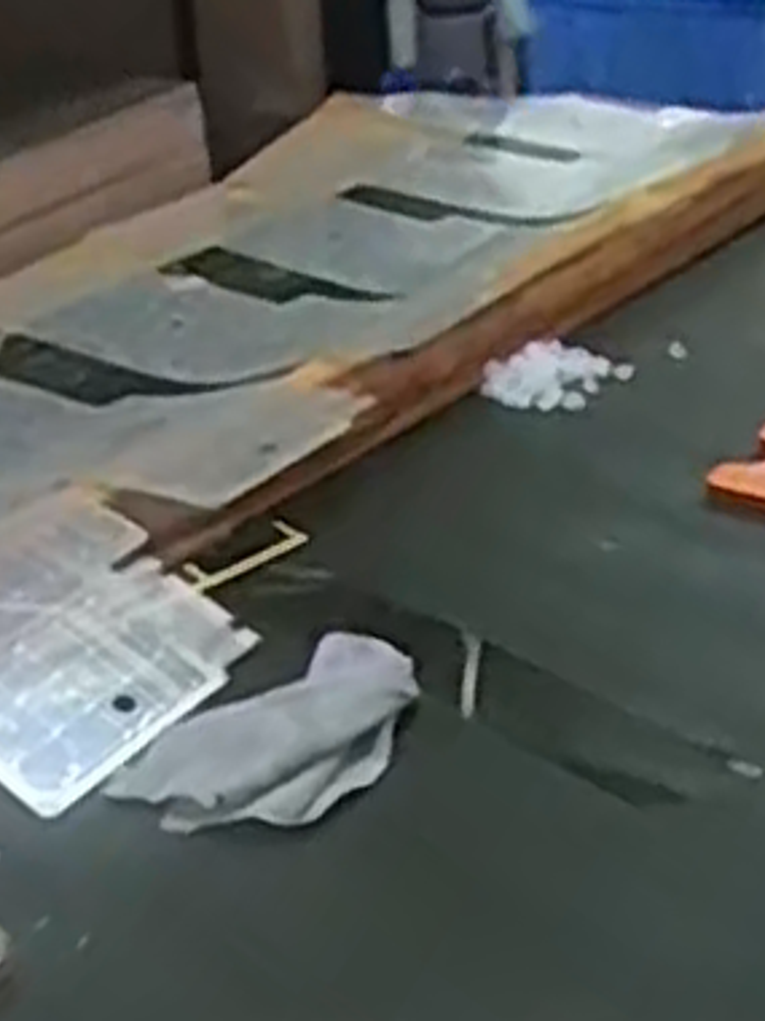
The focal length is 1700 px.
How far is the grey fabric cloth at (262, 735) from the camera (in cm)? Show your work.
Edges: (159, 826), (414, 671)
Actual span ≈ 10.8 cm
Span in pixels = sqrt((414 - 159)^2 + (826 - 671)^2) = 298 px
Depth = focal length * actual span / span in pixels = 1700 * 10.8 / 298 = 61.6 cm
